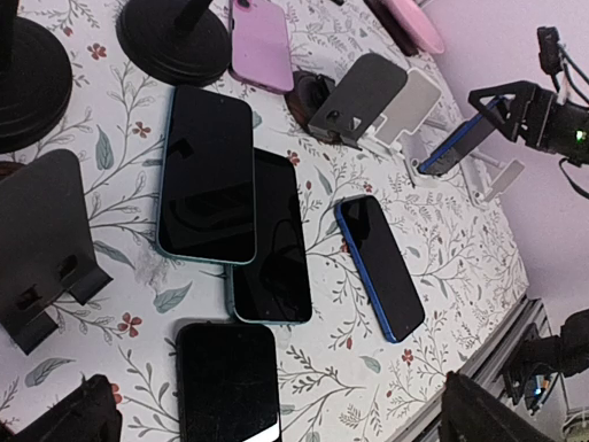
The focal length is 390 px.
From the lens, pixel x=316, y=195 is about 36.3 centimetres away.
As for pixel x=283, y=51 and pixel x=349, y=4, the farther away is pixel x=349, y=4.
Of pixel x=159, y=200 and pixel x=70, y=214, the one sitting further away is pixel x=159, y=200.
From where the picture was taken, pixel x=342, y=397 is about 29.9 centimetres away.
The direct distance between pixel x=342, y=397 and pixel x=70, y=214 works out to 24.8 centimetres.
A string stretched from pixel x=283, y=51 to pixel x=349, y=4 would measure 29.9 centimetres.
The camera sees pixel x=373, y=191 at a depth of 42.7 centimetres.
